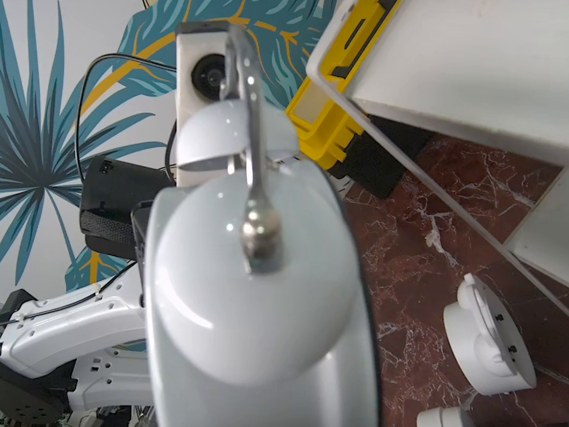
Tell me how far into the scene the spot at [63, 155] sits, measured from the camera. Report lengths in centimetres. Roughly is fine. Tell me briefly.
The spot at [63, 155] sits 59 cm from the camera.
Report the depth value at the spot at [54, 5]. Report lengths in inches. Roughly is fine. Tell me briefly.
The depth of the spot at [54, 5] is 20 in.
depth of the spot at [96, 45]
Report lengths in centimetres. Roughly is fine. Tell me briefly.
Along the camera's viewing axis, the spot at [96, 45] is 55 cm out.
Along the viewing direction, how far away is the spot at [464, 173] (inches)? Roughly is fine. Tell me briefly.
Seen from the camera, the spot at [464, 173] lies at a depth of 21 in.
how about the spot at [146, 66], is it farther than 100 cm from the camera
No.
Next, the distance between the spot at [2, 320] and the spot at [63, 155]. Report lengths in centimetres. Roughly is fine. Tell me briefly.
Between the spot at [2, 320] and the spot at [63, 155], the distance is 30 cm.
